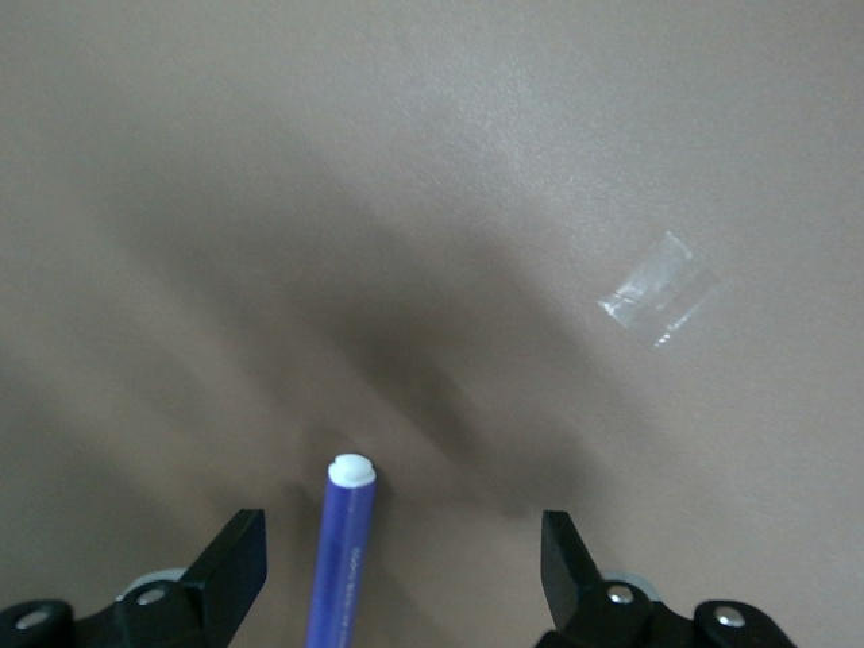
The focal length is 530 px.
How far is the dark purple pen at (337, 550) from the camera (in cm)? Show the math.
Physical size ≈ 1.6 cm
Opposite edges: (317, 548), (364, 554)
Apparent size = √((364 − 317)² + (554 − 548)²) = 47 px
Depth = focal length × physical size / apparent size = 530 × 1.6 / 47 = 18.0 cm
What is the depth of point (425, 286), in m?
0.159
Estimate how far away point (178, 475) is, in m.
0.177
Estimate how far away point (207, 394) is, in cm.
17.1
